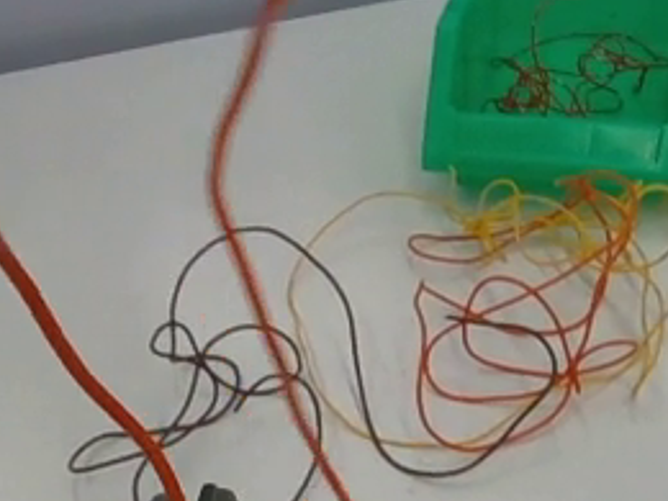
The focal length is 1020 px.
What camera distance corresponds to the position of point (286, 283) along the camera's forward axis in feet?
1.559

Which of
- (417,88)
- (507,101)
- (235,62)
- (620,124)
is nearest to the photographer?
(620,124)

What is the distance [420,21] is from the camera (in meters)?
0.671

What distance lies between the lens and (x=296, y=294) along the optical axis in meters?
0.470

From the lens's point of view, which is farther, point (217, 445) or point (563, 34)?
point (563, 34)

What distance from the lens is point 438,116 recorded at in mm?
493

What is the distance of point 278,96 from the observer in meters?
0.611

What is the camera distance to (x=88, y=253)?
1.661 ft

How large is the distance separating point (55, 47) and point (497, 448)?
1.470 ft

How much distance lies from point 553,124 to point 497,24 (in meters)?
0.123

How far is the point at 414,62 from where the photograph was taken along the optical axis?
0.630m

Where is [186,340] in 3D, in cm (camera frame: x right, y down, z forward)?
(-6.6, 4.0, 45.0)

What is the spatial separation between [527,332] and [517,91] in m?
0.174

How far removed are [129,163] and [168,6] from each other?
170mm

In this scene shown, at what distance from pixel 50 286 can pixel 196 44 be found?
0.243 meters

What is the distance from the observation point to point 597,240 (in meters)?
0.480

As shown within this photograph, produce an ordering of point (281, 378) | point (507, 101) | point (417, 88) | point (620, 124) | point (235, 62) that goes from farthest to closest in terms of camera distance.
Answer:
point (235, 62) > point (417, 88) > point (507, 101) > point (620, 124) > point (281, 378)

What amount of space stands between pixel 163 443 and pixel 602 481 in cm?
16.8

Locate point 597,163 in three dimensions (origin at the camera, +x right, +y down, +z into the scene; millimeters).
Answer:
(116, -37, 473)

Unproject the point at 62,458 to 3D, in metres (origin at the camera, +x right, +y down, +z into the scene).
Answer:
(-0.110, 0.084, 0.399)

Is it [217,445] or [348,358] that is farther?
[348,358]

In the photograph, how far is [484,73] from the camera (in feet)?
1.862
